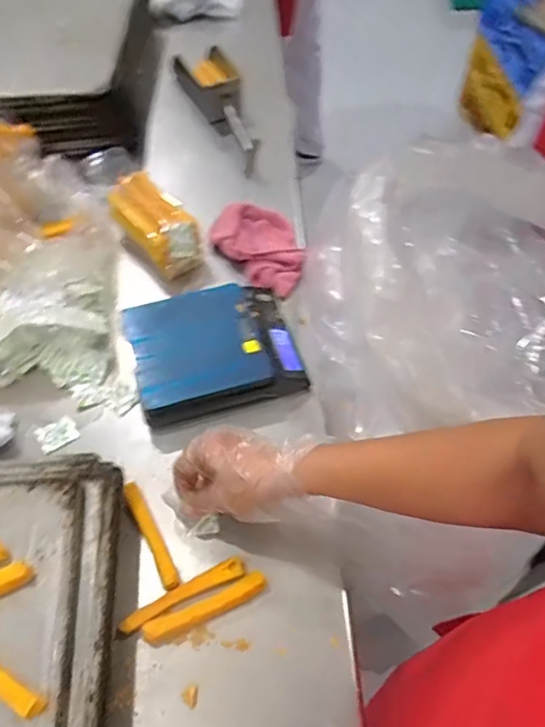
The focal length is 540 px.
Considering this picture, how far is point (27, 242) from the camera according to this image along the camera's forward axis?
671 millimetres

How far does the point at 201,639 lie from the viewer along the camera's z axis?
49.1 cm

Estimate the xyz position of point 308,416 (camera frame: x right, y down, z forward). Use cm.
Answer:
(4.3, 6.7, 63.7)

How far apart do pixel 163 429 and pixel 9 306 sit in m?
0.248

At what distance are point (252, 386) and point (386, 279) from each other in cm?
19.3

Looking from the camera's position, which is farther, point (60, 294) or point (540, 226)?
point (540, 226)

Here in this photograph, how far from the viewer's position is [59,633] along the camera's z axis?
1.442ft

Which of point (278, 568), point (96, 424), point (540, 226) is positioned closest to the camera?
point (278, 568)

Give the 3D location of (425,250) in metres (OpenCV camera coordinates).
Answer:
(0.221, -0.153, 0.823)

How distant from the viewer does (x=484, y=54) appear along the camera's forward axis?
2.288 meters

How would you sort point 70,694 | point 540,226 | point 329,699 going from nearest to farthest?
point 70,694, point 329,699, point 540,226

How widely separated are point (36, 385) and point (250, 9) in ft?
2.998

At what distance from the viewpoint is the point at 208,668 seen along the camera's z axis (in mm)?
476

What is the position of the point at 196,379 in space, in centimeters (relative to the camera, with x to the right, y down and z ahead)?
(-8.6, 2.4, 62.1)

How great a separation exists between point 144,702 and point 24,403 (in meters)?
0.373

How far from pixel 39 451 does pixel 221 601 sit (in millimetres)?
283

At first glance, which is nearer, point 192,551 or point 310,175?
point 192,551

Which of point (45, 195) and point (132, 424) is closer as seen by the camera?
point (132, 424)

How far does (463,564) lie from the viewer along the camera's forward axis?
66.0 cm

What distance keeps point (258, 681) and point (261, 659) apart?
0.063ft

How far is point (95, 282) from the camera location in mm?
726

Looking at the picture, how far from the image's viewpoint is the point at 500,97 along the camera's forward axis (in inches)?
87.26

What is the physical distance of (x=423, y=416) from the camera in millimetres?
518
